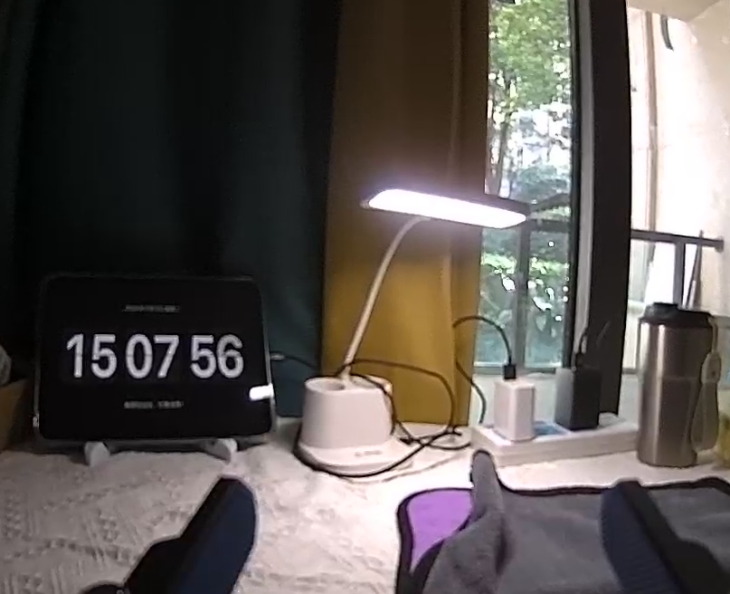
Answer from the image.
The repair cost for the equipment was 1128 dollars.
Estimate the distance from the camera to the clock tablet at x=154, y=359.
541 mm
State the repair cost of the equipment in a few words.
1128 dollars
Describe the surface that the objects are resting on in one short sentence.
The objects are on a table covered with a white, textured cloth.
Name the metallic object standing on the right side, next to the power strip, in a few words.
a steel tumbler
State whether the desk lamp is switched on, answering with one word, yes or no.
Yes
what is distance of the lit desk lamp at x=346, y=426 to the camera
540 mm
Let me know the depth of the grey towel at x=573, y=561.
303 mm
